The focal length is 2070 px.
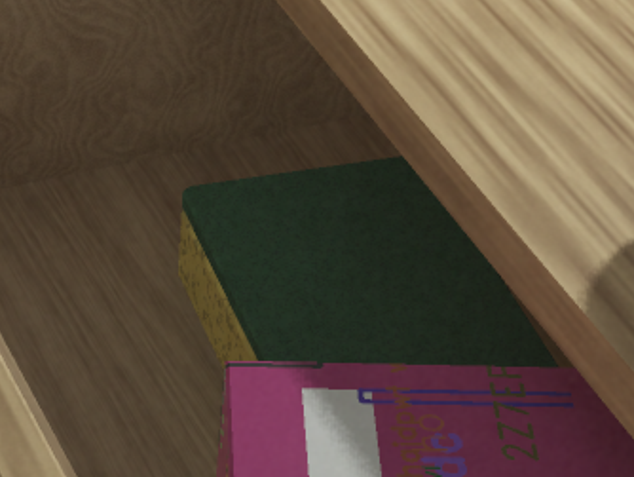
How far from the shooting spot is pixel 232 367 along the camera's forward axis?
44.2 cm

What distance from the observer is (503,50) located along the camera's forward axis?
18.93 inches

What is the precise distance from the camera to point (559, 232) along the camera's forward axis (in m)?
0.428

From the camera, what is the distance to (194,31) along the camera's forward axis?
598 millimetres

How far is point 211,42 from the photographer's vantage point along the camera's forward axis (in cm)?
60.4

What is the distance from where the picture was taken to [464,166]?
1.455 ft

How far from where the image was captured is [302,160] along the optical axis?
626mm

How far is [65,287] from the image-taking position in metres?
0.570

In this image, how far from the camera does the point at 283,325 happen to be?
0.518m
